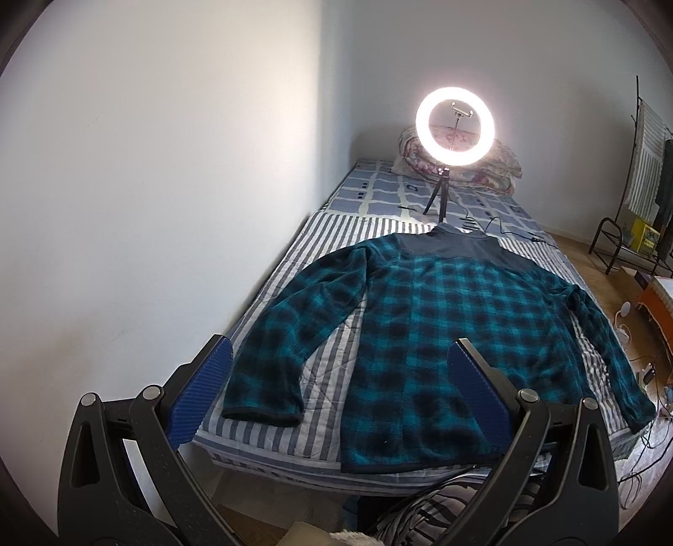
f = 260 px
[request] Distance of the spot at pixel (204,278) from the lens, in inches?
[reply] 14.8 inches
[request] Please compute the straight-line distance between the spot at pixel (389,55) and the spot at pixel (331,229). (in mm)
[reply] 1383 millimeters
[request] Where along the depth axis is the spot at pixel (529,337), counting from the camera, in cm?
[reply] 40.7 centimeters
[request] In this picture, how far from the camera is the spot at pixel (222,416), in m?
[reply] 0.306 meters
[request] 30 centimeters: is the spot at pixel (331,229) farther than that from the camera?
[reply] yes
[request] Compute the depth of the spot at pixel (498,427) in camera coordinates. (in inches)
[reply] 2.4 inches
